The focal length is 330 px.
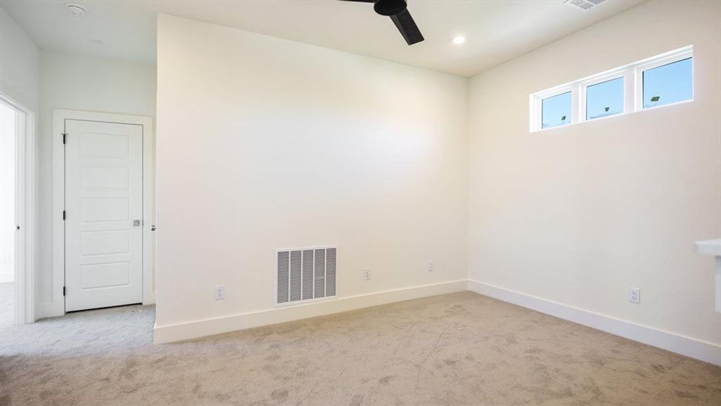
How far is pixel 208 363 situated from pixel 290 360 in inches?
23.1

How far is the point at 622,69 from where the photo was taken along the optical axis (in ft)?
9.53

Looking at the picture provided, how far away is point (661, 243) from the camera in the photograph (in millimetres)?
2635

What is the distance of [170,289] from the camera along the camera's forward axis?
9.23ft

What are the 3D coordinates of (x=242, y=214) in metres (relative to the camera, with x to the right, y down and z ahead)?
(-1.09, 0.11, 3.09)

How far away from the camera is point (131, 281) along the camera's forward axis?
3.76m

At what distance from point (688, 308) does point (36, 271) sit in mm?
5759

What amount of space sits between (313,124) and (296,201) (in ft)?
2.67

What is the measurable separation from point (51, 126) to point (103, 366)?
2627 mm

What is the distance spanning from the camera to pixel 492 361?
2.40 meters

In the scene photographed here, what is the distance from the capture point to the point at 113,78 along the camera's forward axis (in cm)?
367

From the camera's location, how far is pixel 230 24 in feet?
9.73

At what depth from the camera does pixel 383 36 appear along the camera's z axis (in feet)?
10.5

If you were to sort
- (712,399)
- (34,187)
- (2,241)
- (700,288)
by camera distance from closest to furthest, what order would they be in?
(712,399) → (700,288) → (34,187) → (2,241)

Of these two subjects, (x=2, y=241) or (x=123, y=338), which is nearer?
(x=123, y=338)

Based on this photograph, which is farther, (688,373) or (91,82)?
(91,82)

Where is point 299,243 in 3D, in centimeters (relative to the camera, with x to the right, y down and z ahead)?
(-62, 41, 333)

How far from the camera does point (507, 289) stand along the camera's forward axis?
388 centimetres

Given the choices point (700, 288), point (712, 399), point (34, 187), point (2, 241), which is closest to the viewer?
point (712, 399)

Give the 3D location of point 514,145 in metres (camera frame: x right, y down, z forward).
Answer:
(1.78, -0.67, 3.83)

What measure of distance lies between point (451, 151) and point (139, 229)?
3.87m

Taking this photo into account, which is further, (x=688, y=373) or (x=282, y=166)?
(x=282, y=166)

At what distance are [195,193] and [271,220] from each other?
71 centimetres
